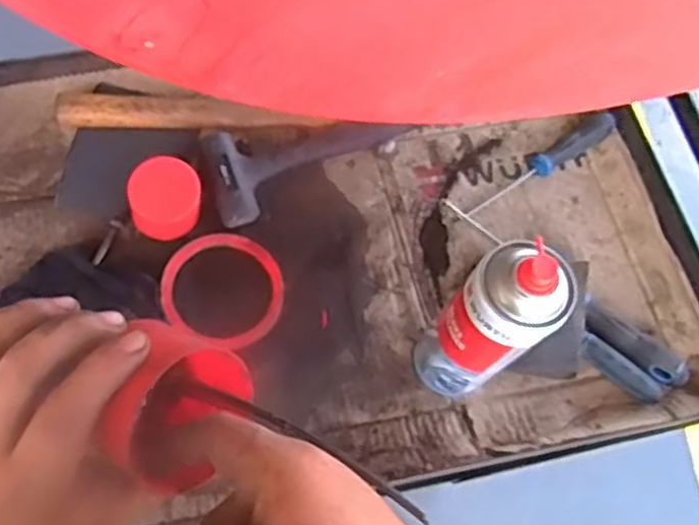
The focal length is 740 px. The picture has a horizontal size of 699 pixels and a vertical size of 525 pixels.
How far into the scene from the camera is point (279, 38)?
187 millimetres

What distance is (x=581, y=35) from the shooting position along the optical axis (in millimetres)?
199

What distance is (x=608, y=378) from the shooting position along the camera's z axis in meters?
0.69

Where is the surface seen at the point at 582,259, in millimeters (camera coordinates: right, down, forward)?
(213, -4, 725)

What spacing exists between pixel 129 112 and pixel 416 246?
0.998 ft

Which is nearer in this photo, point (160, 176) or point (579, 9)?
point (579, 9)

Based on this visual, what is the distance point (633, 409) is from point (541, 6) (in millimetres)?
569

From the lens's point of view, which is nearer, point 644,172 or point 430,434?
point 430,434

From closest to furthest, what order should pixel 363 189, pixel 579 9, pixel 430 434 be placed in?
pixel 579 9
pixel 430 434
pixel 363 189

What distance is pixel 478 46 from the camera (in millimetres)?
201

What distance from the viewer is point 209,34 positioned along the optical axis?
182 millimetres

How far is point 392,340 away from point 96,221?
295 mm

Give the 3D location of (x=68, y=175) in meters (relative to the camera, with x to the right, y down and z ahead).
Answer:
(-0.272, -0.084, 0.689)

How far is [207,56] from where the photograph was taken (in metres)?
0.19

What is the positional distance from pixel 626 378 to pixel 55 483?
0.52m

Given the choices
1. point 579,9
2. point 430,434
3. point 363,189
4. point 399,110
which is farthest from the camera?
point 363,189

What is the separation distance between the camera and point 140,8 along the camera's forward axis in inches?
6.65

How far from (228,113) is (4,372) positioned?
46.4cm

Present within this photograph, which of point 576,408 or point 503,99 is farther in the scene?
point 576,408

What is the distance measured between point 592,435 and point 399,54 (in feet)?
1.74

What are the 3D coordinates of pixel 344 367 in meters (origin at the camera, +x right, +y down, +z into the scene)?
(-0.007, 0.092, 0.667)

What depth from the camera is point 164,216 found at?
663 millimetres

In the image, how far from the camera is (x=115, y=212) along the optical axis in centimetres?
68.1
